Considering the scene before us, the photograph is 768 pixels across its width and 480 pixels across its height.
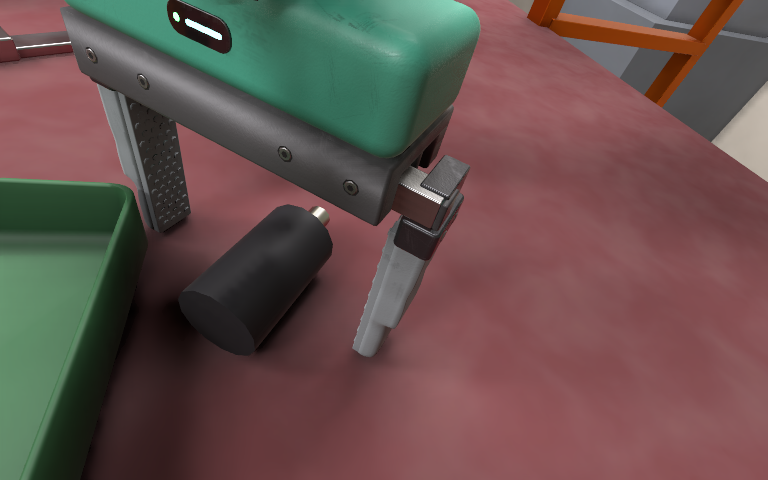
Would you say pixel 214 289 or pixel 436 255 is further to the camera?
pixel 436 255

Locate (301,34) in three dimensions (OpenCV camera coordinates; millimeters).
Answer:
(-17, -43, 83)

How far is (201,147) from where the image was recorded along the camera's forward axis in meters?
0.255

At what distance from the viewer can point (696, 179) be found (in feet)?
1.251

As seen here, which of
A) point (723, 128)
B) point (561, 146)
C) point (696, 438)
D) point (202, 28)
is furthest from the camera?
point (723, 128)

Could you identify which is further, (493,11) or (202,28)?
(493,11)

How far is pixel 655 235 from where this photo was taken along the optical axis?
29.8 cm

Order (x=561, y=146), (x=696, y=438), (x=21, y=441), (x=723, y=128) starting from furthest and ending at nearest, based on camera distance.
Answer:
(x=723, y=128) > (x=561, y=146) > (x=696, y=438) > (x=21, y=441)

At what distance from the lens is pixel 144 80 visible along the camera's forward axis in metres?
0.115

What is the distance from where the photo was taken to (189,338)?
16.6 cm

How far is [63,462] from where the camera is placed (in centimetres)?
11.2

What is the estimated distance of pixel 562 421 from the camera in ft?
0.579

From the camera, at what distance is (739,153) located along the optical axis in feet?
7.392

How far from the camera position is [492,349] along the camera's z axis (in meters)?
0.195

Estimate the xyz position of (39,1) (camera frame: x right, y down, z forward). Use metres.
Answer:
(-0.301, -0.208, 0.345)

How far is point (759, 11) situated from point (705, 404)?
256.3 cm

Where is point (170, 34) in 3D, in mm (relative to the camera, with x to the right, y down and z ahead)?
(-54, -52, 99)

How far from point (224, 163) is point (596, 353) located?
241 mm

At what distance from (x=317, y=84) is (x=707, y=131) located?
116.34 inches

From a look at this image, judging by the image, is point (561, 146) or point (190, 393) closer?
point (190, 393)

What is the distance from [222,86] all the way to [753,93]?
3003mm

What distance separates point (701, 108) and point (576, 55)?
6.951ft

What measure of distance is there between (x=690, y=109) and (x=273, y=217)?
263.1 cm
